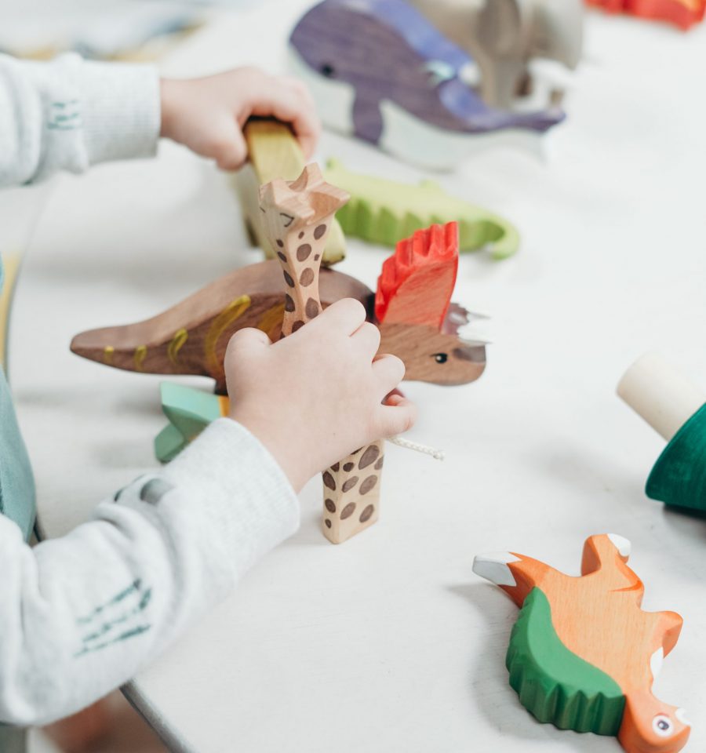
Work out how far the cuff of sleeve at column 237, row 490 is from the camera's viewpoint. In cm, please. 61.3 centimetres.
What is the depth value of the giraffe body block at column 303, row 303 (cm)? 65.5 centimetres.
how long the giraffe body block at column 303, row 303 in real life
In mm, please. 162 millimetres.
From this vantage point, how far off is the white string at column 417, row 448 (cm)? 67.8 centimetres.
